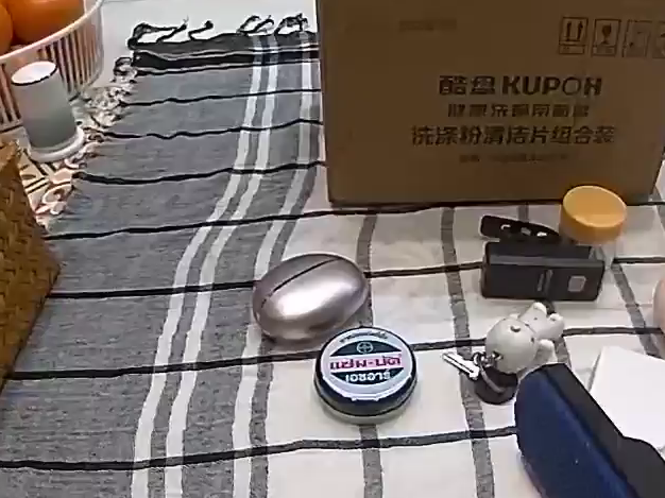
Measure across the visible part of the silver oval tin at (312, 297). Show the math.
Physical size ≈ 6.3 cm
Endpoints: (258, 325), (363, 272)
Apparent size = √((363 - 258)² + (325 - 272)²) = 118 px
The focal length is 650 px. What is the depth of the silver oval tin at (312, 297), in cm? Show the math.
Distance from the camera = focal length × physical size / apparent size = 650 × 6.3 / 118 = 34.7 cm
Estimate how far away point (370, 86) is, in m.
0.363
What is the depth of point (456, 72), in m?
0.351
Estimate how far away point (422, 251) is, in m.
0.381
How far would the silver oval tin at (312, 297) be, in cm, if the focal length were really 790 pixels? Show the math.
Distance from the camera = focal length × physical size / apparent size = 790 × 6.3 / 118 = 42.2 cm
